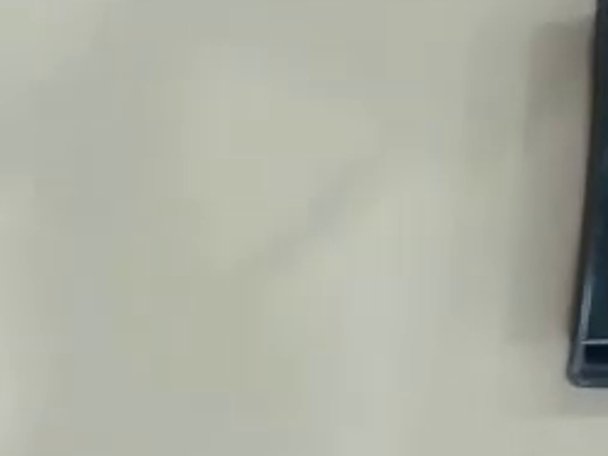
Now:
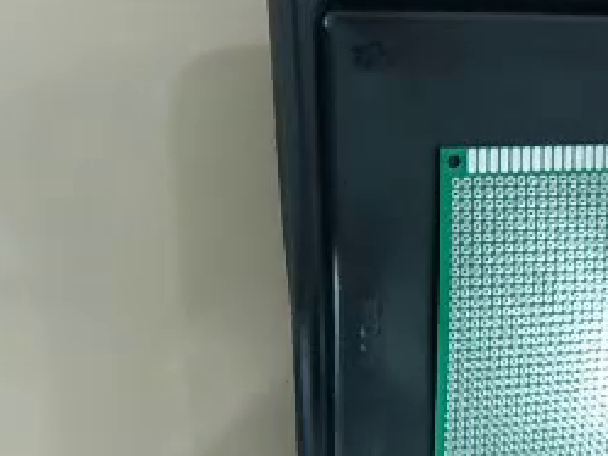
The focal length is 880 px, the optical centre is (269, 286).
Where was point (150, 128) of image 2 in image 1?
[521, 50]
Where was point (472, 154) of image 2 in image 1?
out of view
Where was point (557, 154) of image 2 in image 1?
out of view
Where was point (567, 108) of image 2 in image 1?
out of view
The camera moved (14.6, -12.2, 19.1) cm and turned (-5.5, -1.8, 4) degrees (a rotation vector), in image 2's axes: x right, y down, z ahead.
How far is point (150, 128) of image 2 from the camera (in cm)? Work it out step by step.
In image 1: (521, 50)
Lens distortion: too large to triangulate
Estimated depth ≈ 18.3 cm
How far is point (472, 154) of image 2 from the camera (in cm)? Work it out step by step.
In image 1: out of view, so can't triangulate
Estimated depth ≈ 18.7 cm
